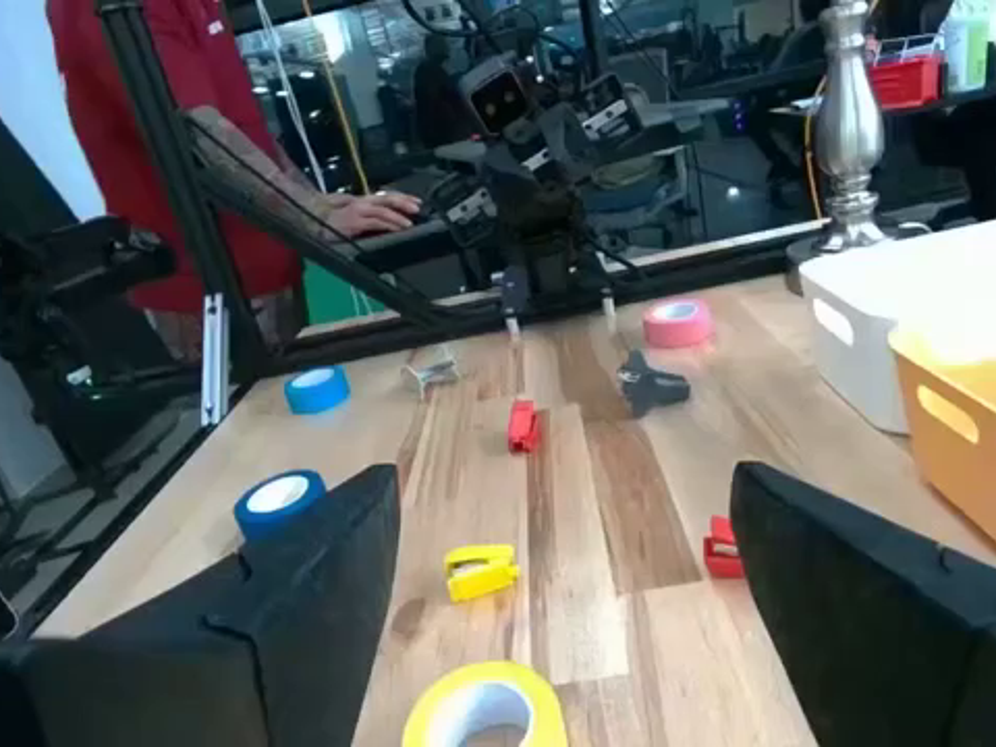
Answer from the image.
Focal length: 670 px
<question>A robot computes the horizontal offset from the blue tape roll at pixel <277, 501> to the yellow tape roll at pixel <492, 694> in image pixels, with x increasing rightward. Is that offset negative or positive?</question>
<answer>positive</answer>
<question>Which of the image's two halves, left or right, should you print if you want the blue tape roll at pixel <277, 501> out of the print?</question>
<answer>right</answer>
<question>If the camera faces along -z, as in OpenGL, which would have the larger z coordinate, the blue tape roll at pixel <277, 501> or the yellow tape roll at pixel <492, 694>?</question>
<answer>the yellow tape roll</answer>
<question>Scanning the photo from top to bottom, which of the yellow tape roll at pixel <492, 694> or the blue tape roll at pixel <277, 501> would you reach first?</question>
<answer>the blue tape roll</answer>
<question>After mirroring the image top-to-bottom, which would appear higher, the blue tape roll at pixel <277, 501> or the yellow tape roll at pixel <492, 694>?</question>
<answer>the yellow tape roll</answer>
